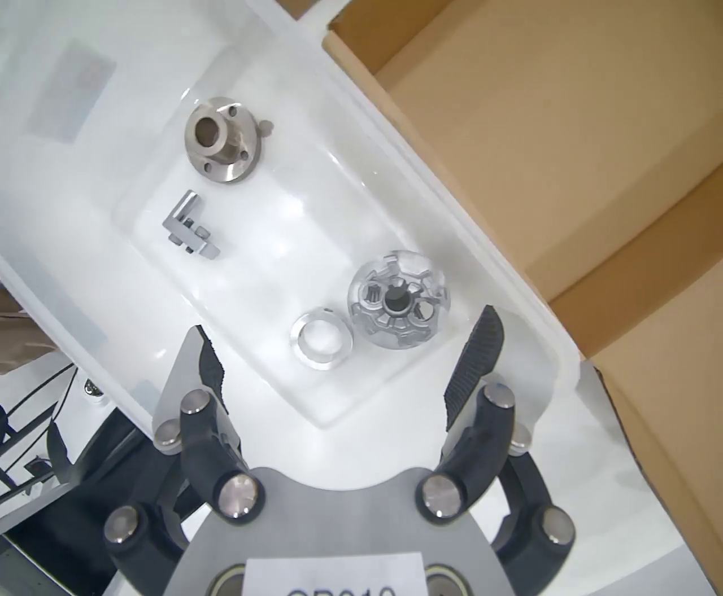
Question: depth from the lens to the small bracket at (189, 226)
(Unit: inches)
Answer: I'd estimate 8.4 inches.

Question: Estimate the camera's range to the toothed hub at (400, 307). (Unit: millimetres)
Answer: Somewhere near 168 millimetres.

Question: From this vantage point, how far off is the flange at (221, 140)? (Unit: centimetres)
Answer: Close to 18.2 centimetres.

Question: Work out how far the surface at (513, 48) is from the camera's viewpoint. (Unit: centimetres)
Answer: 16.3 centimetres from the camera.

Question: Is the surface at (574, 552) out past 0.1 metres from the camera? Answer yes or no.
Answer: Yes

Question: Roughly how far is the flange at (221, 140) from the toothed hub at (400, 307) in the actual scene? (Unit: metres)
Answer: Best guess: 0.170 metres.

